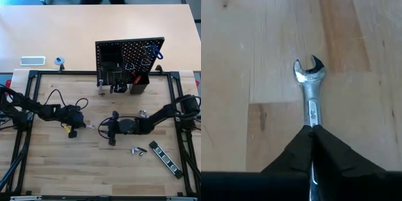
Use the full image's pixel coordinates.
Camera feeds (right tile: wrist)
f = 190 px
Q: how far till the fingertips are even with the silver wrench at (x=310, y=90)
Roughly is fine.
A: 2 cm
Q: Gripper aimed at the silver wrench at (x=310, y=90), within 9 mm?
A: No
